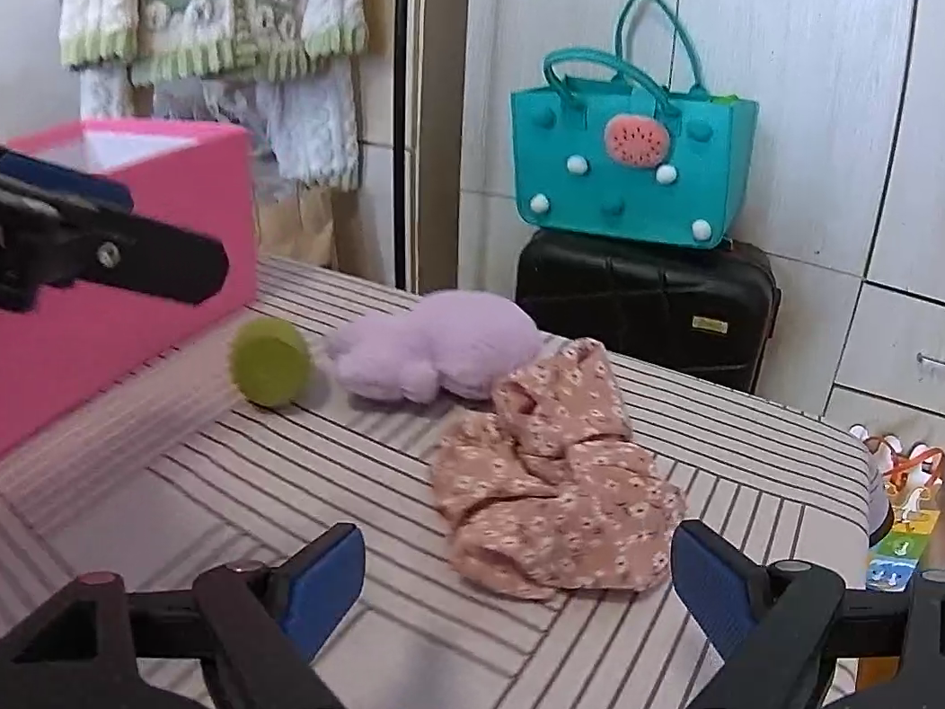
Looking through the back of a transparency of this image, is the lilac plush toy on the right or left of the olive-green soft cylinder at (270,362)?
left
Splitting the photo down the middle, which half would be safe to throw away if the part of the teal felt bag at (632,167) is needed, right or left?
left
Suppose the frame were flipped horizontally; would the lilac plush toy then be rightward of the olive-green soft cylinder at (270,362)?
no
Turning the picture 90 degrees anticlockwise into portrait, which half would hold the black suitcase at (646,311), the bottom or top?
top
If claim one is that the crumpled pink floral cloth at (556,482) is narrower than the olive-green soft cylinder at (270,362) and claim two is that the crumpled pink floral cloth at (556,482) is wider than the olive-green soft cylinder at (270,362), which is accurate, claim one or claim two?
claim two
